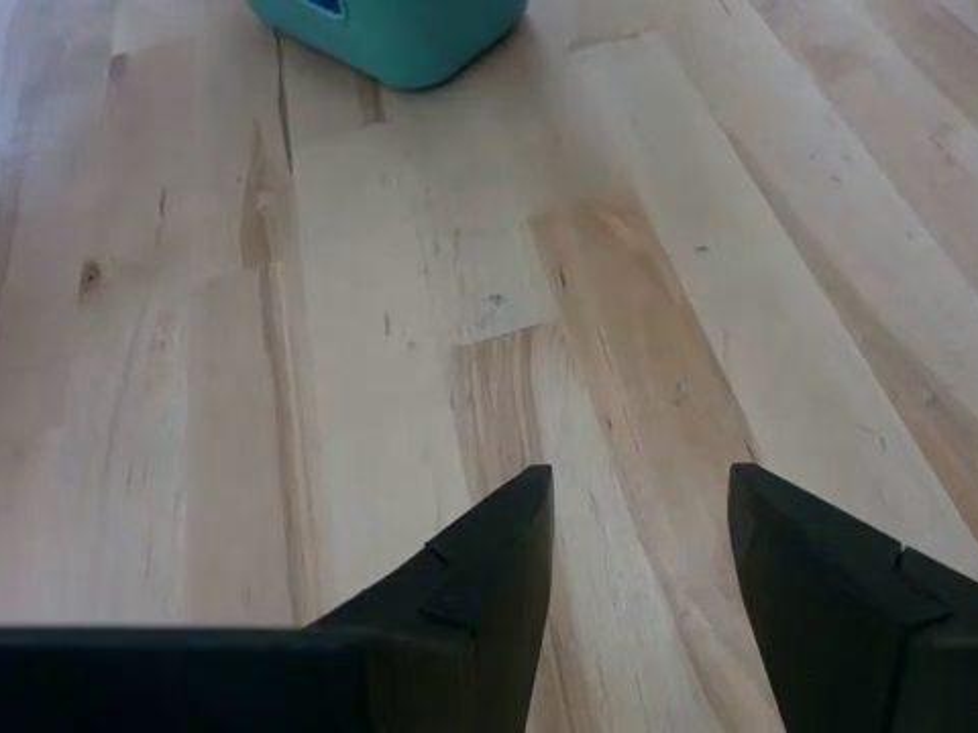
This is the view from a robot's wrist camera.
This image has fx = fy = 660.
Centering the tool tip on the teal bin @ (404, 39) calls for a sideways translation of 8.3 cm to the left.
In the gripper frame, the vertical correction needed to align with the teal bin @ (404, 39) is 9.1 cm up.
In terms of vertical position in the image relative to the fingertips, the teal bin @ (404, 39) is further up.
